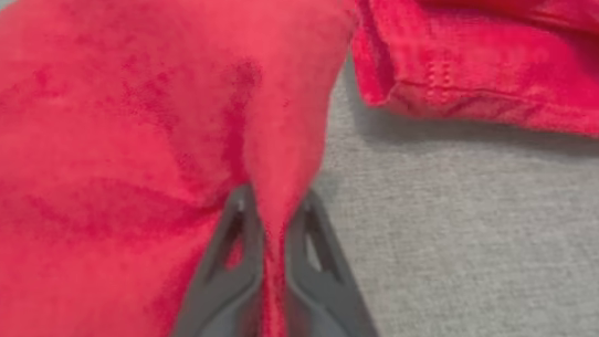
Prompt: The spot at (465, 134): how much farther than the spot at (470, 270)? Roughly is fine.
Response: 3cm

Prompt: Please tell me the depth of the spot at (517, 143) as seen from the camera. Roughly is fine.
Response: 17cm

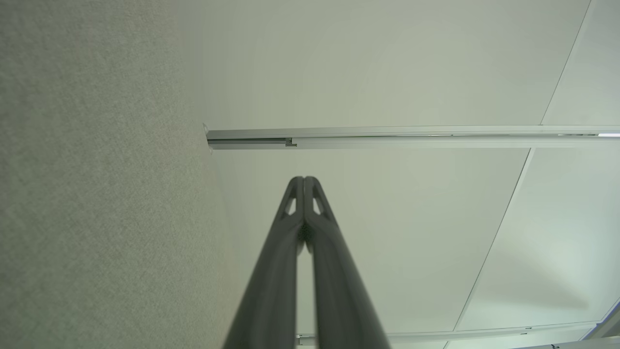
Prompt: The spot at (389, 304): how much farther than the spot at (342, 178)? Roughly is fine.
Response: 31cm

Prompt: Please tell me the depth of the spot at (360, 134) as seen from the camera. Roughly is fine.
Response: 71cm

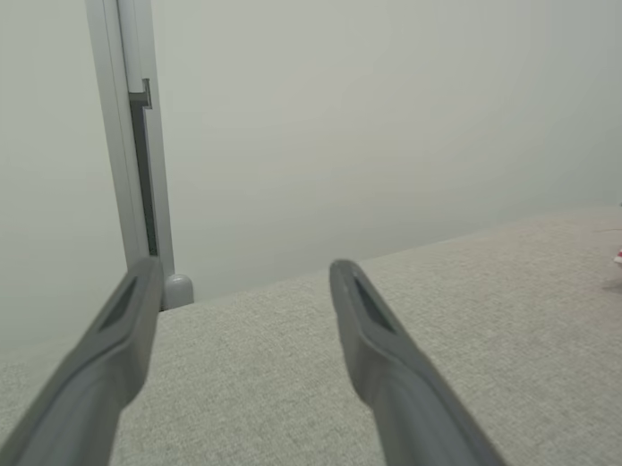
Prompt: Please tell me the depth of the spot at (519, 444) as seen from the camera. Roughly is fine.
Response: 20cm

